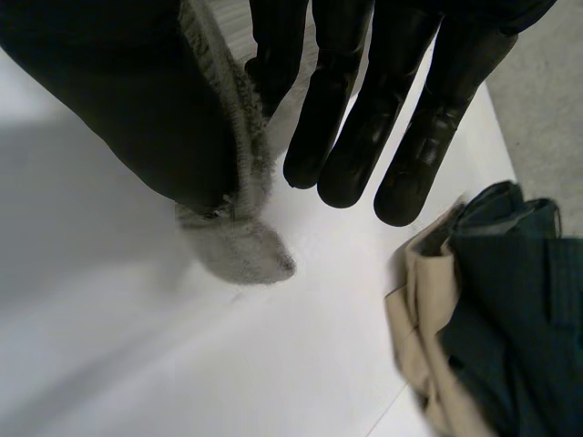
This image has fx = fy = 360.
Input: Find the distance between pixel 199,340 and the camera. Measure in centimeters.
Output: 18.2cm
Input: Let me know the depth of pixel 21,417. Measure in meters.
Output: 0.132m
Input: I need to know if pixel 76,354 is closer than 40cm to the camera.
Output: yes
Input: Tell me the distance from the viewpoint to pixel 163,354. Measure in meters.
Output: 0.169m
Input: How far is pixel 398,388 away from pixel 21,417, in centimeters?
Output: 24.7cm
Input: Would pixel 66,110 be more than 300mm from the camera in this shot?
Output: no
